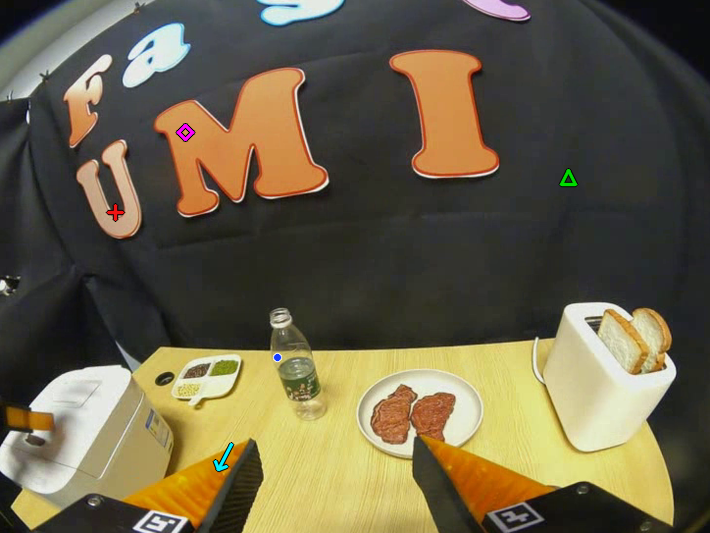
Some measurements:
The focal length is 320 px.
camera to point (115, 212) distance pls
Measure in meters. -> 0.685 m or so.
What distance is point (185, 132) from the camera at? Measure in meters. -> That's 0.562 m.
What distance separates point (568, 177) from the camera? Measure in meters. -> It's 0.488 m away.
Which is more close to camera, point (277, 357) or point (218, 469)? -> Closer: point (218, 469)
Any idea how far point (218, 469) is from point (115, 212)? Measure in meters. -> They're about 0.897 m apart.
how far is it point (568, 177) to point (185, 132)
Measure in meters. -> Looks like 0.789 m.
